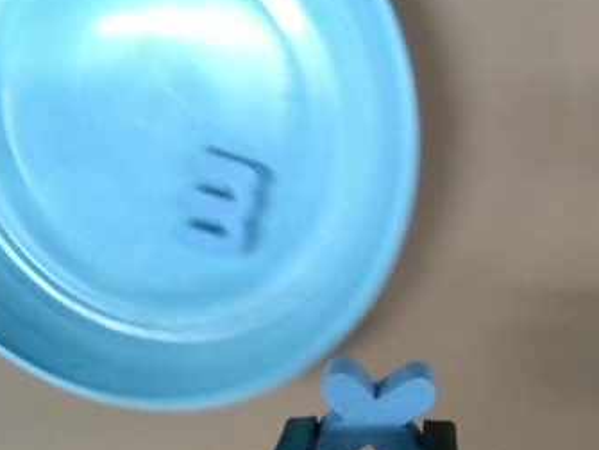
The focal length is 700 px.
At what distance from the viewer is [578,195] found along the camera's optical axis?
0.22m

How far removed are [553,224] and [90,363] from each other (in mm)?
178

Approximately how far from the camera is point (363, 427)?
0.15 m

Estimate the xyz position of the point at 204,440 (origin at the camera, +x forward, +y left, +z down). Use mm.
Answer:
(290, 37, 87)

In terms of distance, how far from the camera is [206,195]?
0.25 meters

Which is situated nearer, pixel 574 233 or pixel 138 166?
pixel 574 233

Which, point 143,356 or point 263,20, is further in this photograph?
point 143,356

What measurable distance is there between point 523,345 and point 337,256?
0.07m

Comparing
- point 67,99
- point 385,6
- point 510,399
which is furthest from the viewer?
point 67,99

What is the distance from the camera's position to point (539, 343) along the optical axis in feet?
0.77

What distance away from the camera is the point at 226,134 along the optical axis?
0.810 ft

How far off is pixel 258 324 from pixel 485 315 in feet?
0.27

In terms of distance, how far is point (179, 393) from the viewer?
0.26 metres

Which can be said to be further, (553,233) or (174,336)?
(174,336)

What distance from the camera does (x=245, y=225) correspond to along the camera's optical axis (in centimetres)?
24.7

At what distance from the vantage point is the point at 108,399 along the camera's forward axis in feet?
0.87

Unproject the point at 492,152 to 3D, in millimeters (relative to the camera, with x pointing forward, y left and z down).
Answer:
(222, -64, -24)

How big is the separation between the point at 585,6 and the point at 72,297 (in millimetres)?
213

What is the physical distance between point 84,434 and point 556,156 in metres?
0.23

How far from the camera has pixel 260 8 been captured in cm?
23.2

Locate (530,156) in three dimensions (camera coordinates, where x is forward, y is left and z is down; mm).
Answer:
(219, -75, -23)

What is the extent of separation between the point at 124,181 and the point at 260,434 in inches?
4.37

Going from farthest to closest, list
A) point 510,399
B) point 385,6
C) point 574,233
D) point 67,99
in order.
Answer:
point 67,99
point 510,399
point 574,233
point 385,6
